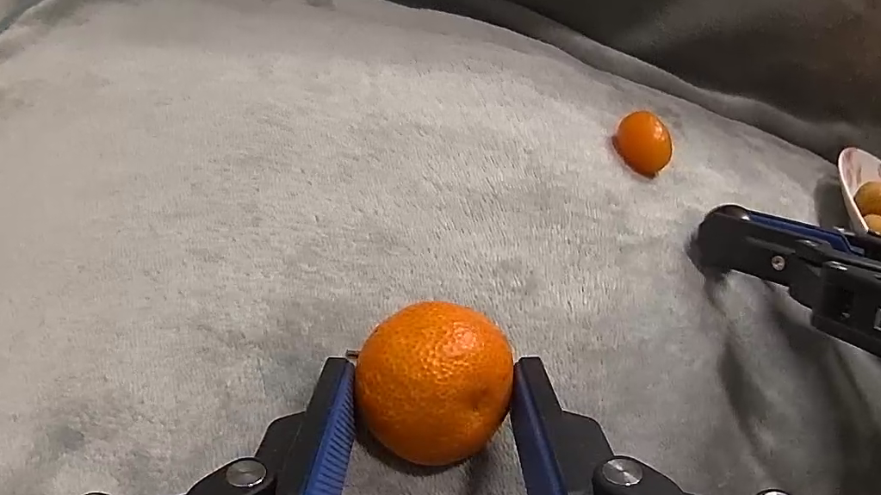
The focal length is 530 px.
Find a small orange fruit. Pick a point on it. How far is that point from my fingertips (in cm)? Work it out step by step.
Where the fingertips would meet: pixel (433, 374), depth ≈ 13.1 cm
Small orange fruit: pixel (432, 380), depth ≈ 10.4 cm
Ahead = object depth − fingertip depth = 10.4 − 13.1 = -2.7 cm
Right of the fingertips ≈ 0.0 cm
Down from the fingertips ≈ -0.6 cm
Distance = √(ahead² + right² + down²) = √((-2.7)² + 0.0² + (-0.6)²) = 2.8 cm
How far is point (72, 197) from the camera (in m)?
0.133
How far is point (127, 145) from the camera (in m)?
0.151
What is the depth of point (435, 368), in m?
0.105
